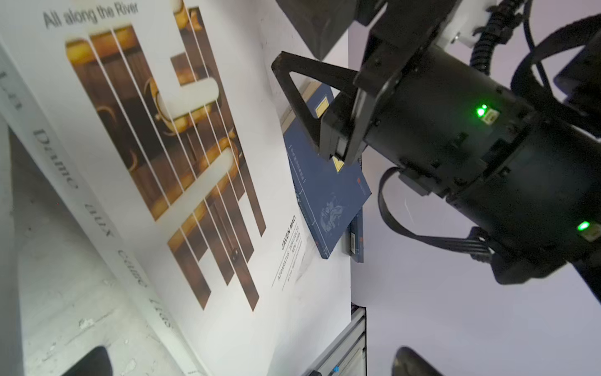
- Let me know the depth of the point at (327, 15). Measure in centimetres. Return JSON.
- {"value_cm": 11.4}
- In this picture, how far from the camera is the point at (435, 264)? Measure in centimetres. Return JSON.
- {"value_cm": 51.2}
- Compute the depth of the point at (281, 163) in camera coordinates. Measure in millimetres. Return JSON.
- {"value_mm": 274}
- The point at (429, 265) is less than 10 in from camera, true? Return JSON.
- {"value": false}
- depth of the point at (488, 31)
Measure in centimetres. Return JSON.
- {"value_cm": 17.7}
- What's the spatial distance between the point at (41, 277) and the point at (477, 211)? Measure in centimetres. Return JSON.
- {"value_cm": 21.8}
